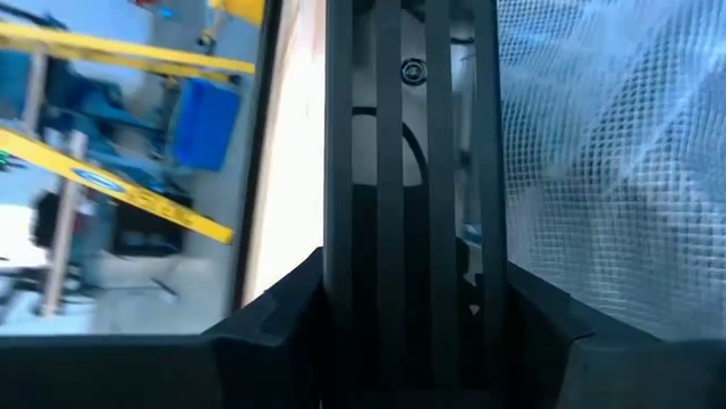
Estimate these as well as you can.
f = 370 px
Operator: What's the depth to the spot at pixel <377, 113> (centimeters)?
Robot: 8.2 cm.
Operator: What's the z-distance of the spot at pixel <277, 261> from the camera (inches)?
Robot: 18.2 in.
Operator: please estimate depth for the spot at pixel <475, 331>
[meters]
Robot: 0.076 m.
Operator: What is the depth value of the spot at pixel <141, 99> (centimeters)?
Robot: 295.2 cm.
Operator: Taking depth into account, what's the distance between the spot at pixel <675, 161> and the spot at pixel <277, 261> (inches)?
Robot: 16.0 in.
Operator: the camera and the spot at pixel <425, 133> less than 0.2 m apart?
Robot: Yes.
